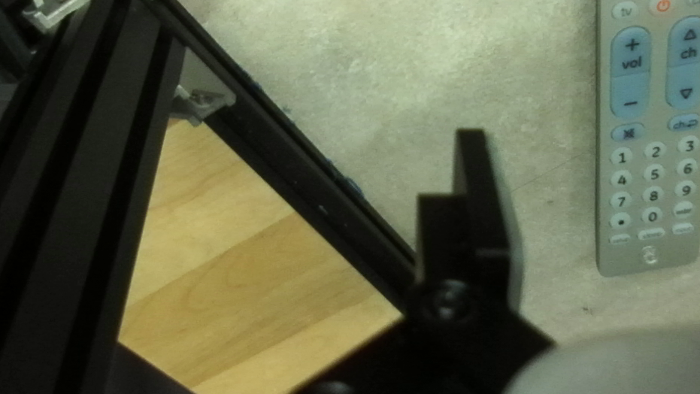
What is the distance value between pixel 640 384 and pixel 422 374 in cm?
3.4

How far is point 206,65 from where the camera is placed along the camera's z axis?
29.9cm

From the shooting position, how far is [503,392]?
0.276 ft

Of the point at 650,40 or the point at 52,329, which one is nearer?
the point at 52,329

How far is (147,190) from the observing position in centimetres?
23.5

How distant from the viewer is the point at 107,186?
0.22 meters

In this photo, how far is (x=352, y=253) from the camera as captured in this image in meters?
0.37

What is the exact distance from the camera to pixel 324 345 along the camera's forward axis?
0.45 meters

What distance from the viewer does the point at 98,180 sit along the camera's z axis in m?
0.22

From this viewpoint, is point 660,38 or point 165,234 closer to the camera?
point 660,38

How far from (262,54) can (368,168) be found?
75mm

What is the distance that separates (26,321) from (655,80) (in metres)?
0.25

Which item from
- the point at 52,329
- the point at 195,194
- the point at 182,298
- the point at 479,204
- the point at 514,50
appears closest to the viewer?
the point at 479,204

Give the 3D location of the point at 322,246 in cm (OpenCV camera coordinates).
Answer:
(-1.3, 2.4, 39.7)

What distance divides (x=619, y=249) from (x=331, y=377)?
29.7cm

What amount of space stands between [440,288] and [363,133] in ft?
0.81

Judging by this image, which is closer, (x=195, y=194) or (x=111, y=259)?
(x=111, y=259)

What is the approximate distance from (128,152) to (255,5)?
10.0 cm

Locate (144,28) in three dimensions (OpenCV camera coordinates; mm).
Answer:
(-70, -58, 275)

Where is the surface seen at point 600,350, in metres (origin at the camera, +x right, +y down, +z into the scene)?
(0.025, 0.015, 0.080)

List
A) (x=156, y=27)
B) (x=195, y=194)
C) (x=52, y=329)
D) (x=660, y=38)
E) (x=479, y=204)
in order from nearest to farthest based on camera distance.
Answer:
1. (x=479, y=204)
2. (x=52, y=329)
3. (x=156, y=27)
4. (x=660, y=38)
5. (x=195, y=194)

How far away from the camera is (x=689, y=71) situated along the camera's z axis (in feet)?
1.03

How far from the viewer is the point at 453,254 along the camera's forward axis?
0.12m
